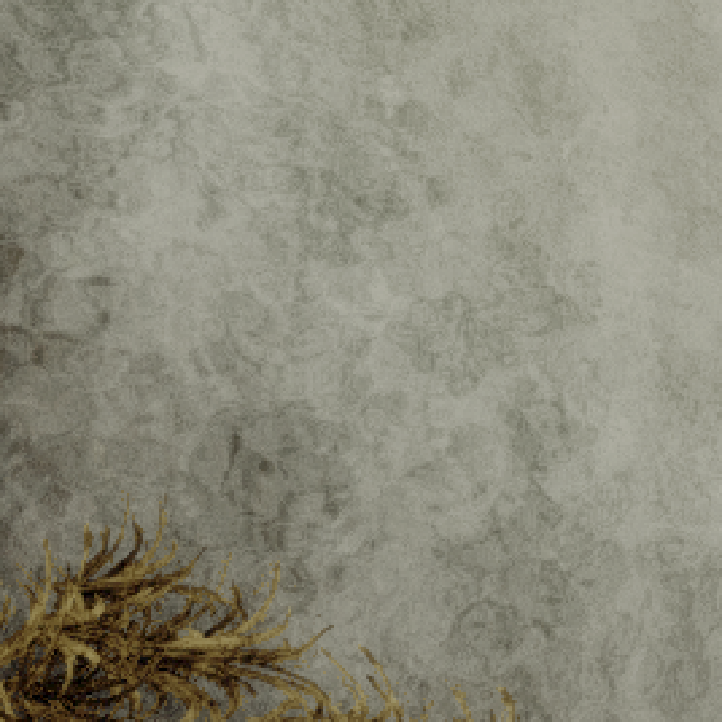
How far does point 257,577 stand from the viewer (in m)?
5.63

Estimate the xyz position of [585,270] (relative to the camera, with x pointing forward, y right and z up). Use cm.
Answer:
(864, 216, 96)

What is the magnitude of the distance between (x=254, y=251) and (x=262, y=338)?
0.63 metres

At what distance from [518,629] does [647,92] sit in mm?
6527

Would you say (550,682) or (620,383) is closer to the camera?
(550,682)

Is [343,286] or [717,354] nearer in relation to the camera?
[343,286]

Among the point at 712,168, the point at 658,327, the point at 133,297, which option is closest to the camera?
the point at 133,297

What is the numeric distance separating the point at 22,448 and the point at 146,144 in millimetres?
2196

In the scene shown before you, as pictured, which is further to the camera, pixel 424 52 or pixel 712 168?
pixel 712 168

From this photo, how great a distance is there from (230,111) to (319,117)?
0.88m

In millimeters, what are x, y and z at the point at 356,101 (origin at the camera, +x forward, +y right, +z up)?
(7125, -45, 2250)

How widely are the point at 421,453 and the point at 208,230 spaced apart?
2.33 m

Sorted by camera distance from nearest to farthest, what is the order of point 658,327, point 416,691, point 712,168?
point 416,691, point 658,327, point 712,168

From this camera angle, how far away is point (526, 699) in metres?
6.90

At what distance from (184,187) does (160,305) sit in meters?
0.90

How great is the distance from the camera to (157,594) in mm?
3954

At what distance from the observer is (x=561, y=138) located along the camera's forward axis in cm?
894

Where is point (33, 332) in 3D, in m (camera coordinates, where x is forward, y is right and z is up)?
(4.95, -1.93, 0.19)

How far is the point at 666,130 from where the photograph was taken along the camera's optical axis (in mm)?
10308

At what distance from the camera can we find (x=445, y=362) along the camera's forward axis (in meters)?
7.14

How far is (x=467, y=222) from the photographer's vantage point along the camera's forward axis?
769cm

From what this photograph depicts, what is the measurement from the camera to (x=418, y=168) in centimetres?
744

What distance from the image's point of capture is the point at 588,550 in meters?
7.72
